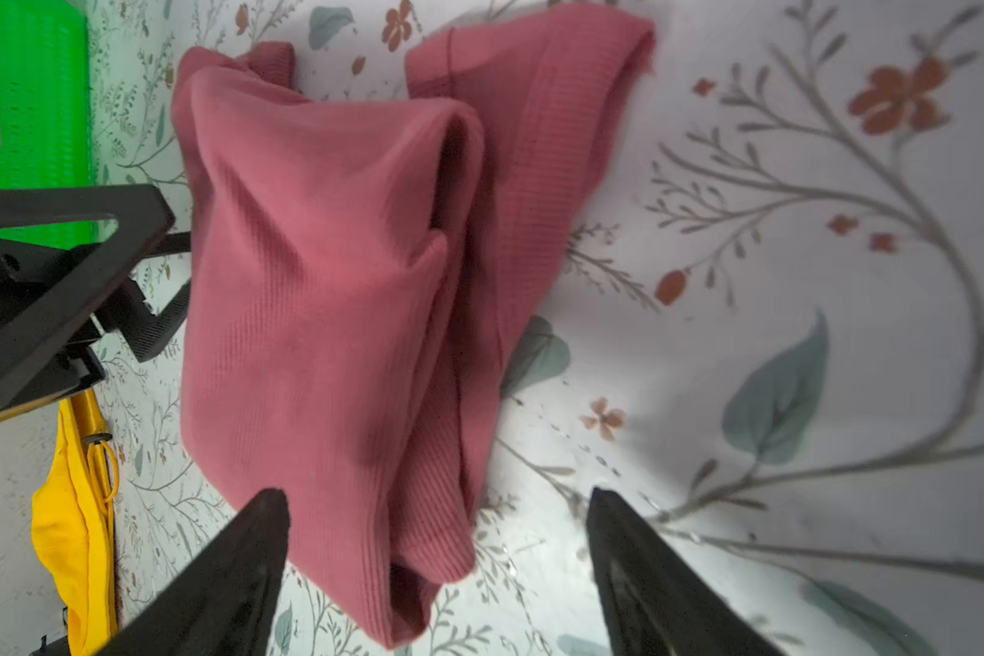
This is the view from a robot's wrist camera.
In the hand cam, gripper up or down to aim squarely at the ribbed cloth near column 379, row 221? Answer: Up.
What distance is the ribbed cloth from the camera at? No need to be exact. Answer: ~4 inches.
Relative to my gripper, is the ribbed cloth on the left or the right? Answer: Left.
